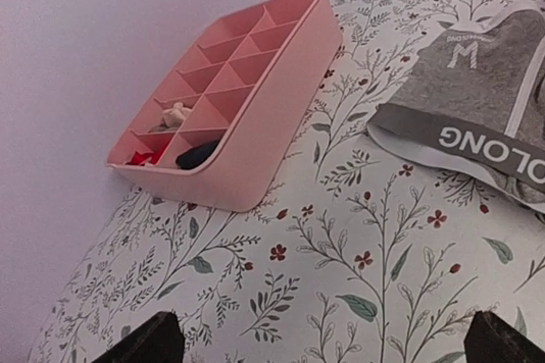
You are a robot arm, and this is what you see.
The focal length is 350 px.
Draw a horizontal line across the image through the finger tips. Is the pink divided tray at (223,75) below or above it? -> Above.
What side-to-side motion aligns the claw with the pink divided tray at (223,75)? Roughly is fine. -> Left 13 cm.
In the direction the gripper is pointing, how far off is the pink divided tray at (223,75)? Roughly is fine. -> 36 cm.
